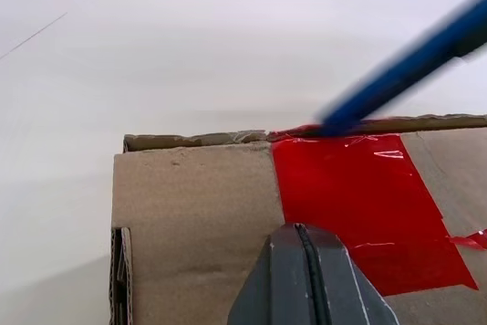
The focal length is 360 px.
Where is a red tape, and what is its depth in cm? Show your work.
Position in the image: (367, 208)
Edge pixels: (291, 139), (471, 276)
Span in the image = sqrt((471 - 291)**2 + (276 - 139)**2) = 226 px
Physical span ~ 7.1 cm
Depth = focal length * physical span / span in the image = 360 * 7.1 / 226 = 11.3 cm
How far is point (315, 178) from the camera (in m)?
0.12
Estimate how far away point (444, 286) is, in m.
0.10
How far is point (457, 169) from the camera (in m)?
0.13
